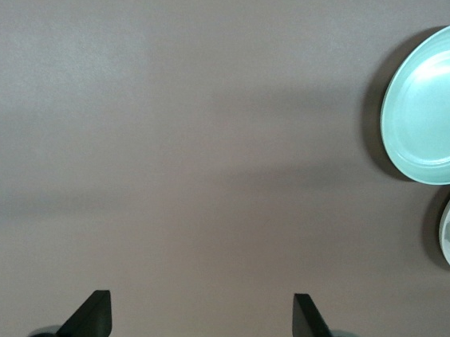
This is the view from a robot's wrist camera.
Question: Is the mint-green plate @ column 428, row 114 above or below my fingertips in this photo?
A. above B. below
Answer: A

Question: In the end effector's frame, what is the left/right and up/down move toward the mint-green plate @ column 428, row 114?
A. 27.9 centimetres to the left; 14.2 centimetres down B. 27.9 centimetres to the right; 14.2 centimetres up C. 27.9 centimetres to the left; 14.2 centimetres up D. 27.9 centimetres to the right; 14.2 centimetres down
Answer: B

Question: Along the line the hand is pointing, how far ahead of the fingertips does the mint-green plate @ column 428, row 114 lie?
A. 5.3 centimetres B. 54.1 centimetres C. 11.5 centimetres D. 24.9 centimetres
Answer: D

